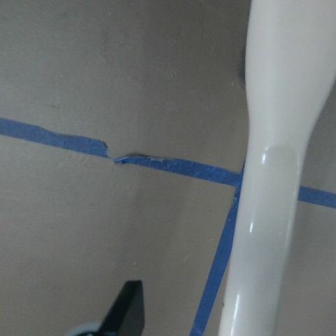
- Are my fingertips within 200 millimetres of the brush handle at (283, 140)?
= Yes
